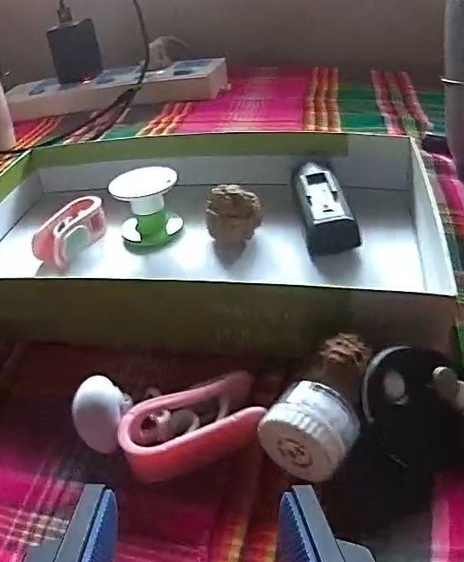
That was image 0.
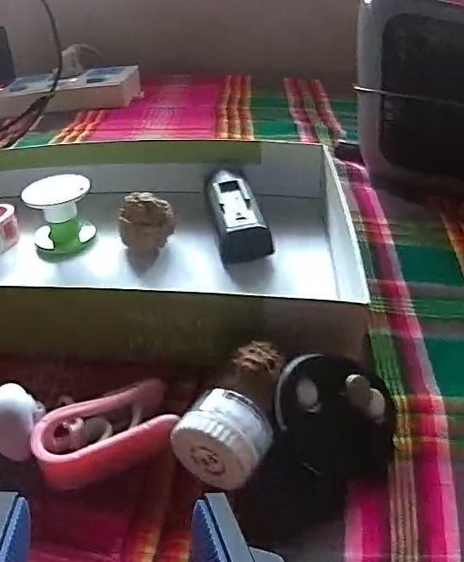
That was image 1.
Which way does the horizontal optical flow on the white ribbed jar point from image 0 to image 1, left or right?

Left.

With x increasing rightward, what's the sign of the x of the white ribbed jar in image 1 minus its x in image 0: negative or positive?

Negative.

